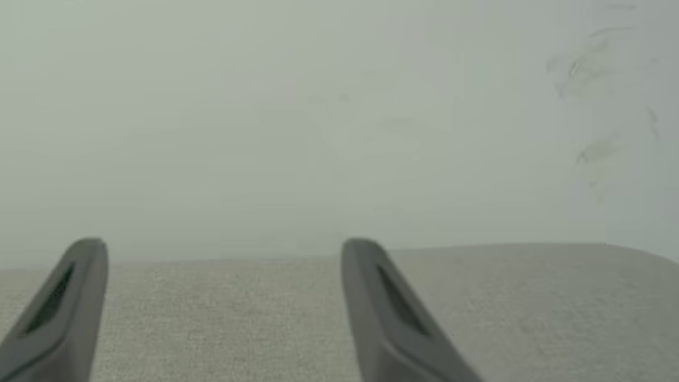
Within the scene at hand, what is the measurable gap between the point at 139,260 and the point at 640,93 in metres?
0.564

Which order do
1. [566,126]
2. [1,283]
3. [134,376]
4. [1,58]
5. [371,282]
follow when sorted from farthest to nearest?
[566,126]
[1,58]
[1,283]
[134,376]
[371,282]

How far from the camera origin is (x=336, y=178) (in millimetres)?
669

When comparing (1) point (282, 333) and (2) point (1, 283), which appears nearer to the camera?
(1) point (282, 333)

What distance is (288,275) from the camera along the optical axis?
467 millimetres

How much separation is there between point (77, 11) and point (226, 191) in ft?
0.804

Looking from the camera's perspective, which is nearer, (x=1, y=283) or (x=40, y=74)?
(x=1, y=283)

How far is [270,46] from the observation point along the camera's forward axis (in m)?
0.612

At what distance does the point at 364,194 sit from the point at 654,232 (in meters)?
0.323

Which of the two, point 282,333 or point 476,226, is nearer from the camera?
point 282,333

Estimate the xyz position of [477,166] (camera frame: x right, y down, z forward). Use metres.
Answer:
(0.143, -0.026, 0.682)

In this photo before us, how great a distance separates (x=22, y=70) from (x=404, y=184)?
0.431 m

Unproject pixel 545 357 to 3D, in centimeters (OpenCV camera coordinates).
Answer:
(11.7, 9.7, 36.9)

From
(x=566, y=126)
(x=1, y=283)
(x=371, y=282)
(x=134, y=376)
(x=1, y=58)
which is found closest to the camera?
(x=371, y=282)

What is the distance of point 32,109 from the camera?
0.601 m

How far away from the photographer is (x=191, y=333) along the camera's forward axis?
0.380 meters

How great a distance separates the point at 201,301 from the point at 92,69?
315 millimetres

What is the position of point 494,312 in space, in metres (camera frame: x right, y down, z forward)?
(0.100, 0.080, 0.415)

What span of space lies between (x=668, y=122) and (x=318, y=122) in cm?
35.9

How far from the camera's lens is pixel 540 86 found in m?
0.659

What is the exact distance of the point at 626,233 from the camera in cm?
72.7

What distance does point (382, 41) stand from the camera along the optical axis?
62.4 cm

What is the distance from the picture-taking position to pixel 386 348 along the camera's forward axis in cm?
8.7
